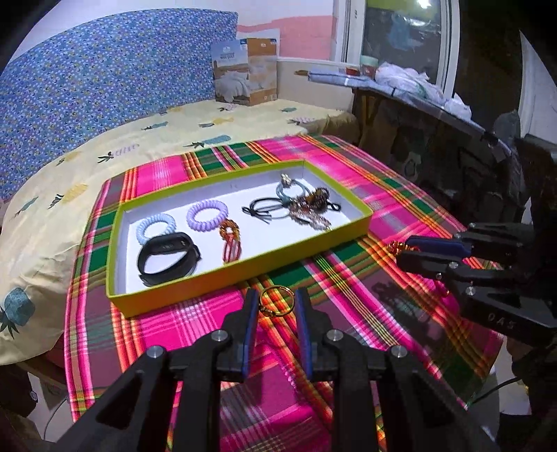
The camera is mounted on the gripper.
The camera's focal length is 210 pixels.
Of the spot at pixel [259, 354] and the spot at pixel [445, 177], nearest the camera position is the spot at pixel [259, 354].
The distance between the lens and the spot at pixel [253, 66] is 1.058m.
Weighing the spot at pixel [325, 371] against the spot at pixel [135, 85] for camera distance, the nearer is the spot at pixel [325, 371].
